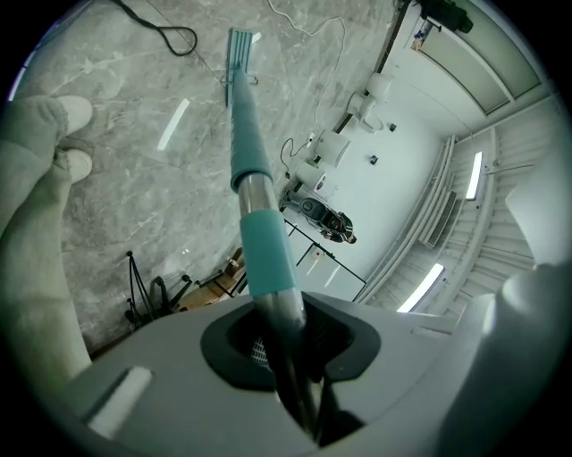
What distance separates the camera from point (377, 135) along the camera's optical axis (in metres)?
2.314

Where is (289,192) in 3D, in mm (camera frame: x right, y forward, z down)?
(63, 2363, -630)

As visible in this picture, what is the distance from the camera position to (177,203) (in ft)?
1.927

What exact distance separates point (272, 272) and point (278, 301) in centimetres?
2.0

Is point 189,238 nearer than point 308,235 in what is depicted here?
Yes

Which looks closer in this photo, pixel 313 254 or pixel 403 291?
pixel 313 254

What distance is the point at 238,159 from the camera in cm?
10.5

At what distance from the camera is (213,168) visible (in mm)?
665

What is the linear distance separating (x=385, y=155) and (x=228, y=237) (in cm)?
343.0

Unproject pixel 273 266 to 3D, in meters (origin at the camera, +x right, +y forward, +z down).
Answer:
(-0.008, 0.087, 0.026)

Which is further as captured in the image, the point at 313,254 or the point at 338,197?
the point at 338,197

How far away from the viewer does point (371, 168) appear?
2456mm

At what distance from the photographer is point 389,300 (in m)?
2.054

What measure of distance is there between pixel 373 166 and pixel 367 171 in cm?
18.5

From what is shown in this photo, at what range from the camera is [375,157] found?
237.2cm

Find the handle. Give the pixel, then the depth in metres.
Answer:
(269, 254), 0.088 metres

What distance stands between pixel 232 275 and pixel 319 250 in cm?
147.4

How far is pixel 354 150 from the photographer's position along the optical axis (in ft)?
8.098
